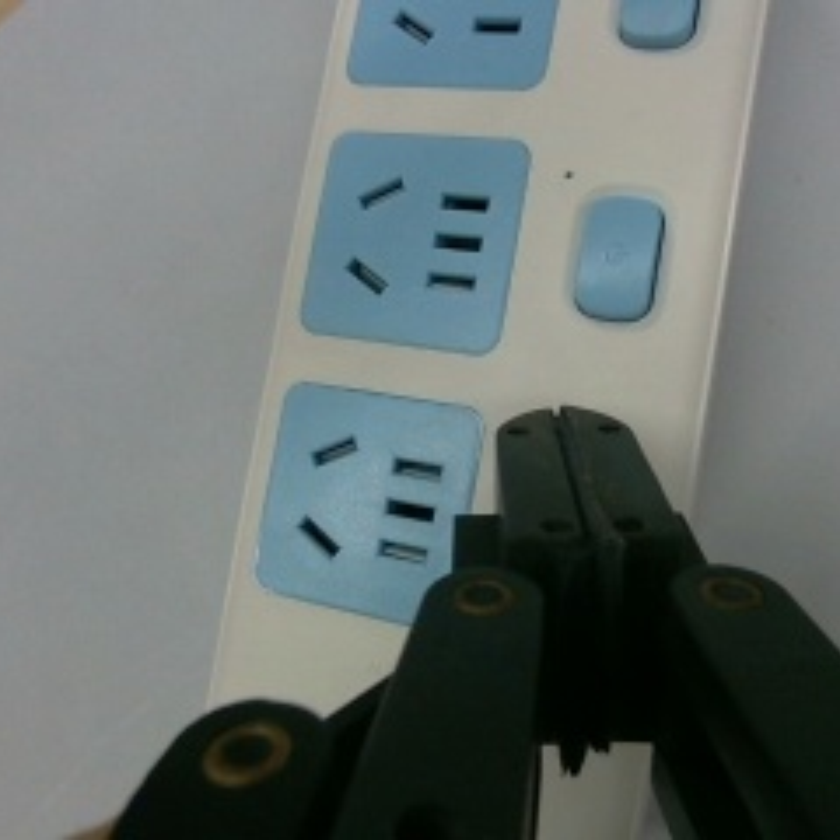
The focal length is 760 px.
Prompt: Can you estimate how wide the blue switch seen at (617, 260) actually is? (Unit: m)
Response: 0.012

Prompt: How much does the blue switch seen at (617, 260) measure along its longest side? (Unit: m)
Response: 0.019

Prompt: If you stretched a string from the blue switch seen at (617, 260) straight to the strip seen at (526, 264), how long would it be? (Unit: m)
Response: 0.014

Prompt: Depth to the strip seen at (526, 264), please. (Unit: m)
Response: 0.115

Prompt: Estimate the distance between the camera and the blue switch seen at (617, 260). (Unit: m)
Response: 0.110

